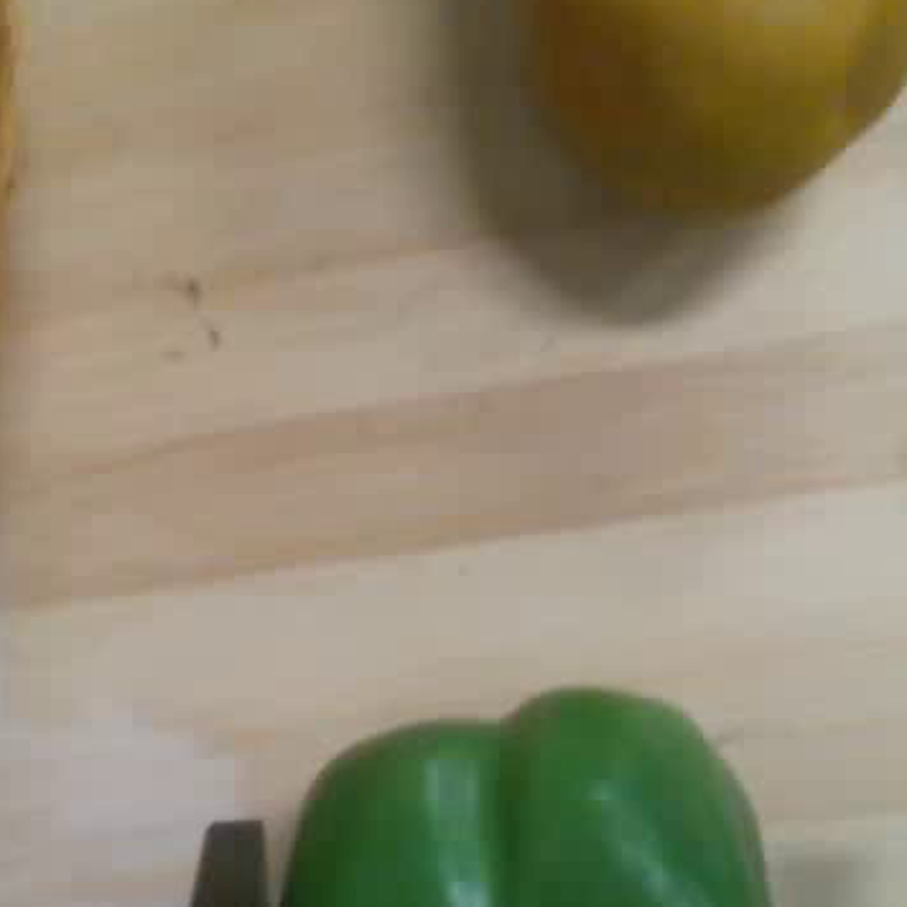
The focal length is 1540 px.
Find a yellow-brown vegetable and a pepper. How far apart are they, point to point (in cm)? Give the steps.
Yellow-brown vegetable: at (724, 75), depth ~ 19.5 cm
Pepper: at (533, 887), depth ~ 18.8 cm
Gap in the image plane ~ 10.4 cm
Depth gap = 19.5 - 18.8 = 0.7 cm
Straight-line distance = sqrt(gap in the image plane**2 + depth gap**2) = sqrt(10.4**2 + 0.7**2) = 10.4 cm
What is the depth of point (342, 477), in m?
0.247
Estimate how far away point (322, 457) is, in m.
0.248
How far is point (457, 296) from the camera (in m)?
0.248
